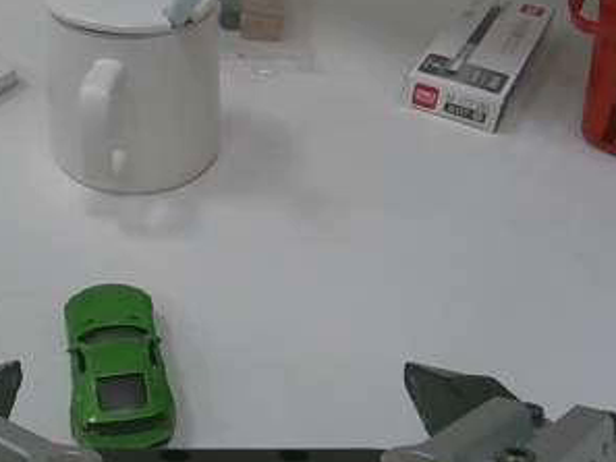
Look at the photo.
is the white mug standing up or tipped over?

it's standing upright on the table.

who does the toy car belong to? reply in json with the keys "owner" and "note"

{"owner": null, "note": "can't tell from the photo who owns the toy car"}

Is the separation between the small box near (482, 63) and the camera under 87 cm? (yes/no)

Yes

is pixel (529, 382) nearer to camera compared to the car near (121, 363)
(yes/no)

No

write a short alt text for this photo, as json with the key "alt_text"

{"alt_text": "a gripper's view of a white tabletop with a green toy car, a white mug, a small box and part of a red object"}

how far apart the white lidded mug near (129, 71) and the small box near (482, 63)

23.9 cm or so.

